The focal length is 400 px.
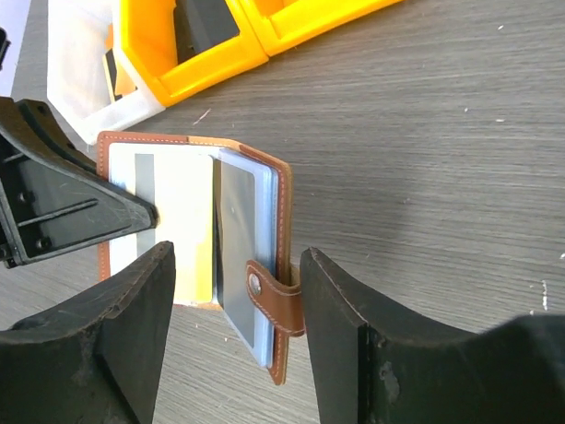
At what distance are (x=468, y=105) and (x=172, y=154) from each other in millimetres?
201

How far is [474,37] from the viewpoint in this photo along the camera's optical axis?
0.285m

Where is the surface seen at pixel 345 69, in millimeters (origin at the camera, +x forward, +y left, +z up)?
(328, -50, 115)

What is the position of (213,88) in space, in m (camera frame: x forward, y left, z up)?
(0.393, 0.070, 0.124)

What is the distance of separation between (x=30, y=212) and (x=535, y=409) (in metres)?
0.251

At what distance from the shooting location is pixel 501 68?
0.275 meters

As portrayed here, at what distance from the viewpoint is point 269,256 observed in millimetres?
167

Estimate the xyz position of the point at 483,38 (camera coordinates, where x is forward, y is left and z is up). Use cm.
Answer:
(28.3, -13.6, 11.8)

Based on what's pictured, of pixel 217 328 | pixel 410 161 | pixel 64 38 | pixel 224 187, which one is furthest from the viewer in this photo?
pixel 64 38

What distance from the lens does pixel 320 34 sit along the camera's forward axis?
343 mm

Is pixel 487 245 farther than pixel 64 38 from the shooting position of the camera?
No

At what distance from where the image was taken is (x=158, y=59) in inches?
14.76

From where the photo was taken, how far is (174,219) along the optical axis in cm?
22.3

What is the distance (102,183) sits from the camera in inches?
8.62

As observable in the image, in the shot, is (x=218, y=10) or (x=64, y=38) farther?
(x=64, y=38)

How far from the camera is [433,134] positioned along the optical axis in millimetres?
289

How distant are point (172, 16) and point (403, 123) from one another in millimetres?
269

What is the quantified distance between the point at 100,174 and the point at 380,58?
225mm

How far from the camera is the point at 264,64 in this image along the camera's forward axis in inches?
14.41

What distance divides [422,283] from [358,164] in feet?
0.322

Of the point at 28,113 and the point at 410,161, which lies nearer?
the point at 28,113

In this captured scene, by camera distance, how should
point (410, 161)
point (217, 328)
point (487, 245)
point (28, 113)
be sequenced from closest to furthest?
point (28, 113) < point (487, 245) < point (410, 161) < point (217, 328)
